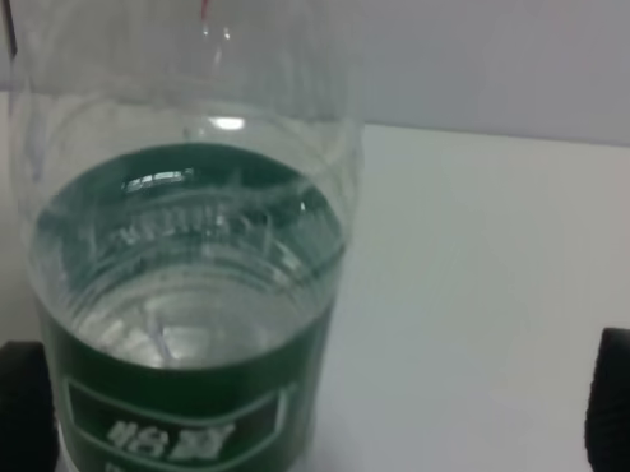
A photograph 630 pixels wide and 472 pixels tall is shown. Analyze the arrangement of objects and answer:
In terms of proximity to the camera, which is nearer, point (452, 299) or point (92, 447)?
point (92, 447)

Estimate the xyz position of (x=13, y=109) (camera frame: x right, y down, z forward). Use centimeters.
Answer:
(-11.9, -5.0, 30.3)

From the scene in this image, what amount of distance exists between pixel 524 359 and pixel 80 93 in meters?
0.20

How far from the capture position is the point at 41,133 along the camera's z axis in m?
0.29

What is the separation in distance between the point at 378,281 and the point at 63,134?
0.13 m

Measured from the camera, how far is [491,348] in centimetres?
23.8

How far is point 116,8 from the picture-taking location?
0.957ft

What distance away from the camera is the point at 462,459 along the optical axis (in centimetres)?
20.8

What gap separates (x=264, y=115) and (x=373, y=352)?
12.8 centimetres

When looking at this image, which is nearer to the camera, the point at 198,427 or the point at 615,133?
the point at 198,427

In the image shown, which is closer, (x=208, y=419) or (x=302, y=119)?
(x=208, y=419)

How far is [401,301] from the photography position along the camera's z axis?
24.8 cm

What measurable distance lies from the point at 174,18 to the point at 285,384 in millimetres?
196

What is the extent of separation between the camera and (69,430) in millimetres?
155

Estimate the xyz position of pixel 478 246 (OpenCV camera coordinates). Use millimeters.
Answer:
(58, 4, 272)

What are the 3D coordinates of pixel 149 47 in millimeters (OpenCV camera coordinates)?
(-65, -74, 302)

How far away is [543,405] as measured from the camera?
224 millimetres

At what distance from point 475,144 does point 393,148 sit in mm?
36

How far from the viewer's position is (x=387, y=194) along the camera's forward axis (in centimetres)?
28.9

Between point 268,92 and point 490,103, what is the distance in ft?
0.30

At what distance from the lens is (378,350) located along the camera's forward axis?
232 mm
